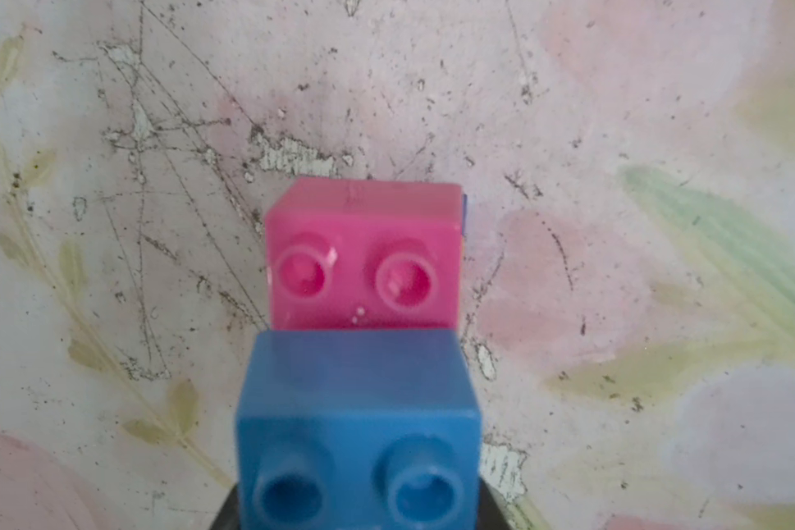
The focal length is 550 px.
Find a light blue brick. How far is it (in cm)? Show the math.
Location: (360, 427)
Opposite edges: (240, 517), (475, 517)
Span in the image = 475 − 240 = 235 px
Physical span ≈ 3.1 cm
Distance from the camera = focal length × physical span ÷ span in the image = 550 × 3.1 ÷ 235 = 7.3 cm
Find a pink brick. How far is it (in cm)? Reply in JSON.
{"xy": [360, 239], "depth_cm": 8.8}
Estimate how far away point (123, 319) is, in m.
0.251
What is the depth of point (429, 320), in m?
0.091
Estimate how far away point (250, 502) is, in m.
0.073
